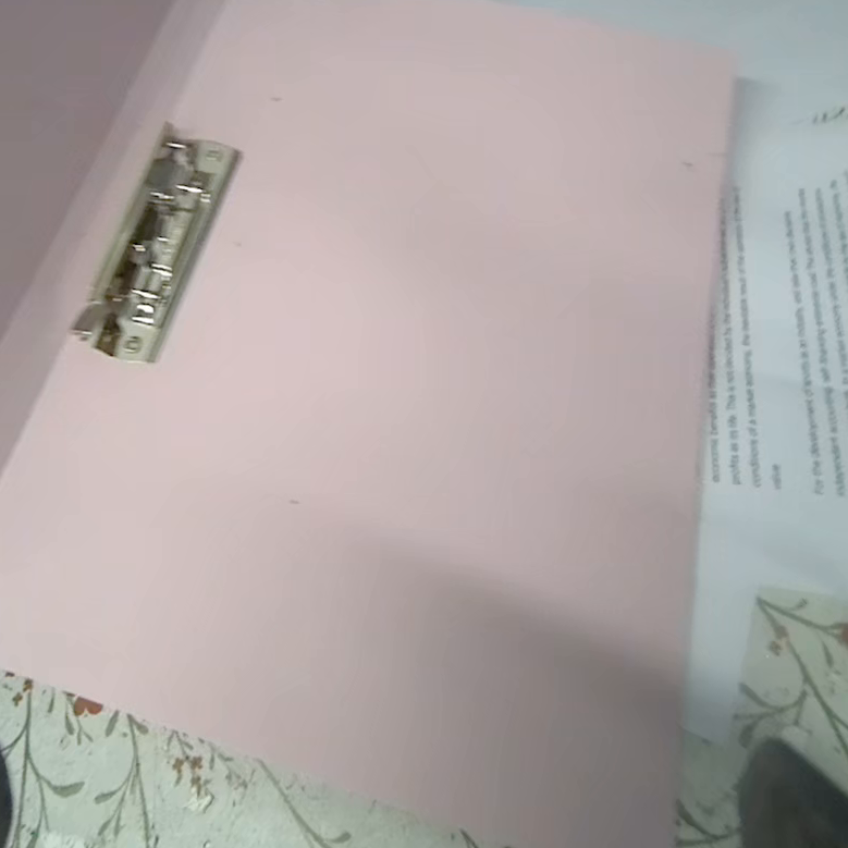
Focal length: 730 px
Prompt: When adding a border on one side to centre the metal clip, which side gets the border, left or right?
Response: left

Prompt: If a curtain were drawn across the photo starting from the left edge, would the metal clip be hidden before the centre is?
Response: yes

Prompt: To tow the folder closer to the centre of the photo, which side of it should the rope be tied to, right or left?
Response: right

